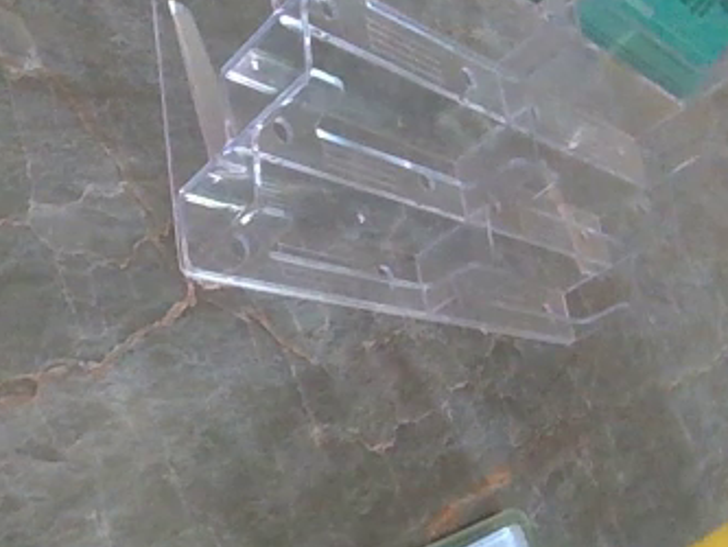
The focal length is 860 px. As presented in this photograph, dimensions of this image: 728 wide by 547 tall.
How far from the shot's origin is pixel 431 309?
290 mm

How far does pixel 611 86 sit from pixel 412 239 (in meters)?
0.09

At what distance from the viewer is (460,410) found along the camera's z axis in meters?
0.29

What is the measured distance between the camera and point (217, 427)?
0.21 m

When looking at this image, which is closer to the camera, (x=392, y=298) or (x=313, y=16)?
(x=313, y=16)

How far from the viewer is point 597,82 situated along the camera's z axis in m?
0.30

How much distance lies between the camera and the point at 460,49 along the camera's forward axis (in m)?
0.25

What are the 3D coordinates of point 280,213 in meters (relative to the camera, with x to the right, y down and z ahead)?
(-0.024, -0.017, 0.249)

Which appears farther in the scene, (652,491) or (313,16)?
(652,491)

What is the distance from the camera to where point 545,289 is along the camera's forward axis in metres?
0.35

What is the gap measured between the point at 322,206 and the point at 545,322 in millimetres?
123

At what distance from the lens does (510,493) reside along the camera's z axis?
0.29 metres

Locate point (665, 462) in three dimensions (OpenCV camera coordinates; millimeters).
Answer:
(130, 82, 391)

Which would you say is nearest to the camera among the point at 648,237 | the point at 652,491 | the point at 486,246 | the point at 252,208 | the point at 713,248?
the point at 252,208

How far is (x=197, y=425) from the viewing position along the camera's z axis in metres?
0.20

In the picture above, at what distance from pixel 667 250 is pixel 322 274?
0.28 meters

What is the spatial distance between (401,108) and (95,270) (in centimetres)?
10.7

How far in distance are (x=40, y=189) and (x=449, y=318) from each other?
0.15 m

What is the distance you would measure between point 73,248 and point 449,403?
0.14 meters

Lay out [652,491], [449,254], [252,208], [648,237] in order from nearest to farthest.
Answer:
[252,208] → [449,254] → [652,491] → [648,237]

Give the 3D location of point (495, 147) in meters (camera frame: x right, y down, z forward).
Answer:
(0.041, -0.040, 0.284)

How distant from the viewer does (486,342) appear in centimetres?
31.5

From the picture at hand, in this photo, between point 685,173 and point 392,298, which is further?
point 685,173
